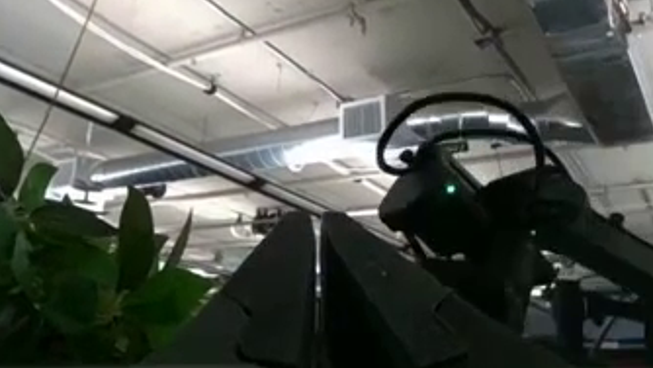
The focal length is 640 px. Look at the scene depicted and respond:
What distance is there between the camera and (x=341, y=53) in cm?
368.5

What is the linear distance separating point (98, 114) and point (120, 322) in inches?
130.08

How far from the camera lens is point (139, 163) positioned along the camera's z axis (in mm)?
4564

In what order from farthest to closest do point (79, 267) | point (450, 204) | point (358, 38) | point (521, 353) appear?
point (358, 38), point (450, 204), point (79, 267), point (521, 353)

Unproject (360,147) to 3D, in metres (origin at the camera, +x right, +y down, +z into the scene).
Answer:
(0.187, -0.217, 3.731)

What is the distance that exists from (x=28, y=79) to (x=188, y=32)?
0.940 m

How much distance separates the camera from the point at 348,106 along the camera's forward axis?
12.212 ft

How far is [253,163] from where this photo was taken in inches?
161.55

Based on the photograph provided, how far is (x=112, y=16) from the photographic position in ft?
11.156

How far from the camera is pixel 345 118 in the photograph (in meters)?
3.706

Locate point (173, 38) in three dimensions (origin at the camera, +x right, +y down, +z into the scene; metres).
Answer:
(-0.899, -0.849, 3.565)

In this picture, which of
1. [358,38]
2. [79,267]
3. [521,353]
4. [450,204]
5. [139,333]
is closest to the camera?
[521,353]

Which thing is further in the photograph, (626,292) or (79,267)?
(626,292)

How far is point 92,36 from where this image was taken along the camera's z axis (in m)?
3.493

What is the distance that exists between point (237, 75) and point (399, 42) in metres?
1.018

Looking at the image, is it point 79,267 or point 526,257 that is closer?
point 79,267

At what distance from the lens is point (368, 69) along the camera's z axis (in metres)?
3.808

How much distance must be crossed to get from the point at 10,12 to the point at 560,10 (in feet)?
9.302

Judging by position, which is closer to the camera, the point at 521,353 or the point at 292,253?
the point at 521,353

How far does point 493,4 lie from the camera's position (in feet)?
10.859

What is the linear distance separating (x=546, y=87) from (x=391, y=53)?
97.8 centimetres

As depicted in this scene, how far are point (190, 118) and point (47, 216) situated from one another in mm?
4190

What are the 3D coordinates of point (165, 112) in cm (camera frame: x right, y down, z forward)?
(-110.9, -48.8, 422.2)
